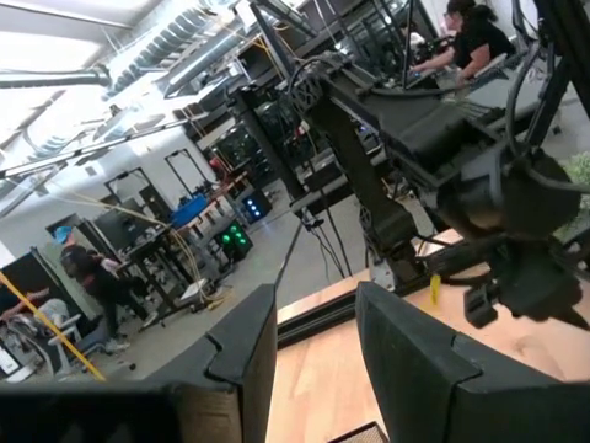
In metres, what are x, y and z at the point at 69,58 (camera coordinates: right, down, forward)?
(-2.388, -1.723, 4.080)

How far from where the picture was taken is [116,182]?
5.04 meters

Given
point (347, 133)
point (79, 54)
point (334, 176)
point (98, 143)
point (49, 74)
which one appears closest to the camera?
point (347, 133)

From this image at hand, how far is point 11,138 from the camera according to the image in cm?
437.0

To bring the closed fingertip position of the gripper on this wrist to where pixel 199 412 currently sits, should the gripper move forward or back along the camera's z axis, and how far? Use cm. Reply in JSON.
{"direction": "back", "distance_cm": 7.0}

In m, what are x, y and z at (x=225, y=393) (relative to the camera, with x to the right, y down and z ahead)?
(-0.009, 0.023, 0.053)

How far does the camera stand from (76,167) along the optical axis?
5069mm

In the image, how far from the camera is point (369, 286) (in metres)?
0.10

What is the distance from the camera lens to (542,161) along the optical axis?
0.31 m

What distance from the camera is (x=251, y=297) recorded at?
3.71 inches

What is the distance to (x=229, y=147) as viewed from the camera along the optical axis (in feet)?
17.79

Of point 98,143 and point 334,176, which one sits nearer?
point 334,176

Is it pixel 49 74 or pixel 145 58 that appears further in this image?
pixel 145 58

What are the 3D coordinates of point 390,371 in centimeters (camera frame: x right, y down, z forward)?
(2.0, 3.1, 8.3)

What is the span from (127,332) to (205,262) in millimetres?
1355

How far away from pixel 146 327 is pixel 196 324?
119.9cm

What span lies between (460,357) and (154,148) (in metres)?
5.64

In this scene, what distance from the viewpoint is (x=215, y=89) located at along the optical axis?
17.602 ft

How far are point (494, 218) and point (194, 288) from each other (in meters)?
4.24

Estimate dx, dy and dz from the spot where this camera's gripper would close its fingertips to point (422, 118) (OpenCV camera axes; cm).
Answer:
(11.7, -11.9, 27.9)

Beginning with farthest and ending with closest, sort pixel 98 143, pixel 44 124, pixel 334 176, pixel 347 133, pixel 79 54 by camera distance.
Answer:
1. pixel 98 143
2. pixel 44 124
3. pixel 79 54
4. pixel 334 176
5. pixel 347 133

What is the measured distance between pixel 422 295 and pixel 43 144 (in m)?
5.12

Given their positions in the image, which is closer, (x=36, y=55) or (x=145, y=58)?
(x=36, y=55)

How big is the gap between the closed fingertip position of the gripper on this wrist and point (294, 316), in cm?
78.0

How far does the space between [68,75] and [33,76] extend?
1.291ft

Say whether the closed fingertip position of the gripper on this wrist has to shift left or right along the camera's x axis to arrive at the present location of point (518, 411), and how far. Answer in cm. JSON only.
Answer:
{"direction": "right", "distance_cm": 2.1}

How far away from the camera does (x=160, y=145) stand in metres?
5.29
